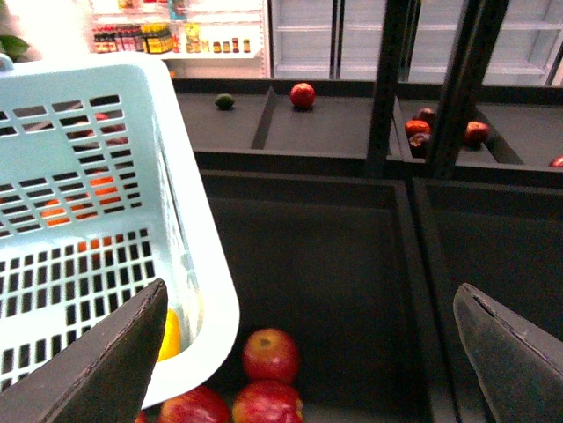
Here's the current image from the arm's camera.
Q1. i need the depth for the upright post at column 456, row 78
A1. 710 millimeters.

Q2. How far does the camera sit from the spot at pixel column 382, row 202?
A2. 822 millimeters.

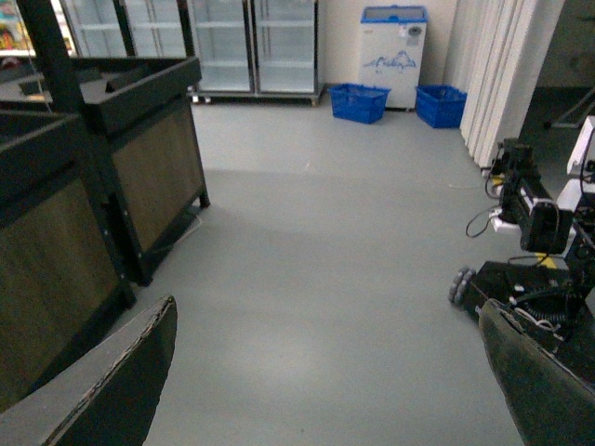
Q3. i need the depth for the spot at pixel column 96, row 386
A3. 66 millimeters.

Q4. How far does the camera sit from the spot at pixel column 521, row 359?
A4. 83 millimeters.

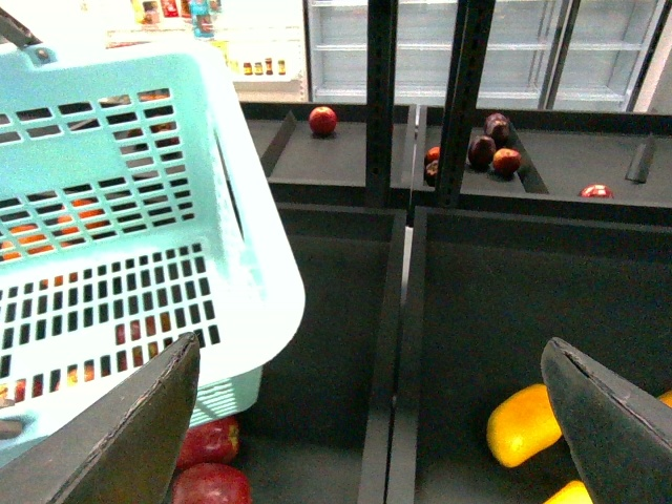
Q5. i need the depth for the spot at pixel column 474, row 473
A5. 464 millimeters.

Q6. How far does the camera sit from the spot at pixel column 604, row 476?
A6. 81 millimeters.

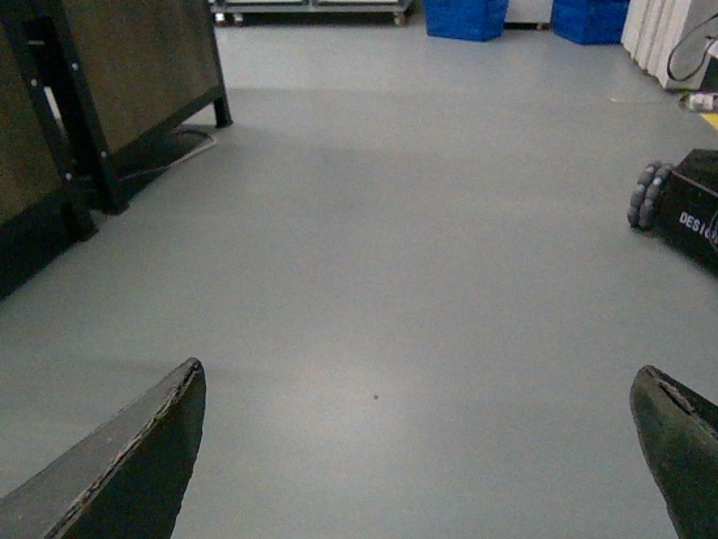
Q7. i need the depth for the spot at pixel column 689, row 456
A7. 81 millimeters.

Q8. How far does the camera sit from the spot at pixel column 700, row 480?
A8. 79 millimeters.

